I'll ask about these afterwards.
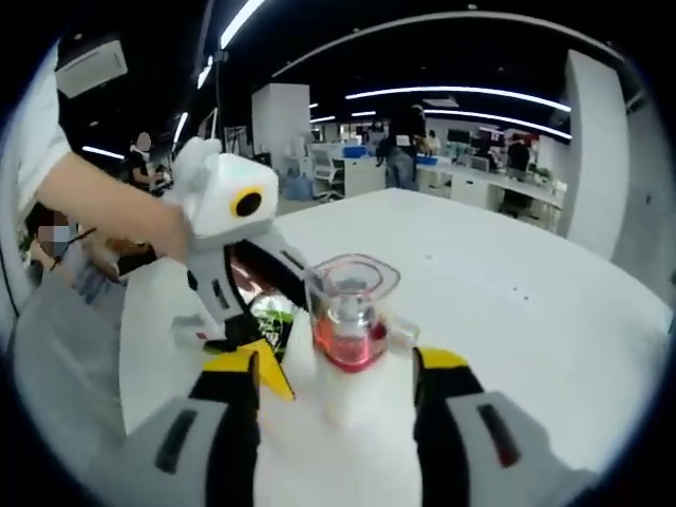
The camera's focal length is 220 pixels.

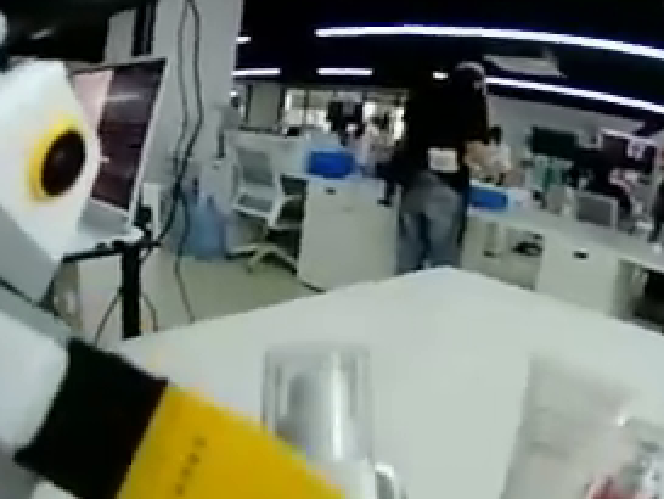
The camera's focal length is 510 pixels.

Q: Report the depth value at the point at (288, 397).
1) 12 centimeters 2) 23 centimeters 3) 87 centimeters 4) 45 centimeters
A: 1
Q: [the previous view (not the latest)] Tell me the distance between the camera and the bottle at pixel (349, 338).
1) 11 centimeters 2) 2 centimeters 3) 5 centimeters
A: 1
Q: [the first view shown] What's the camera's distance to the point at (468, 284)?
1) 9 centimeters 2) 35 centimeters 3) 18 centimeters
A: 2
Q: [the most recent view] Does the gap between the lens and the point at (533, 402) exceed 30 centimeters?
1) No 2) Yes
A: 1
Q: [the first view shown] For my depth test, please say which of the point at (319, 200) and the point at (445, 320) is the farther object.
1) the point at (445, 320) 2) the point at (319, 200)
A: 2
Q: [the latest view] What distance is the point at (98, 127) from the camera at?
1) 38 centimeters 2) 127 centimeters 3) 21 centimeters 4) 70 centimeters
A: 4
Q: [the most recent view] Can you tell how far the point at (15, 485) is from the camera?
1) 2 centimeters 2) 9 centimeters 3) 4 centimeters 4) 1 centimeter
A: 2
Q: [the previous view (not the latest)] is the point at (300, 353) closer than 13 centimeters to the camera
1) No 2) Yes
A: 1
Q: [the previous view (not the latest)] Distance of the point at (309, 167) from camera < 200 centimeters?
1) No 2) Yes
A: 1
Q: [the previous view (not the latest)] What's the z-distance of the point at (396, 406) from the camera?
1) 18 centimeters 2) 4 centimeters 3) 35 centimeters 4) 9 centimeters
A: 1
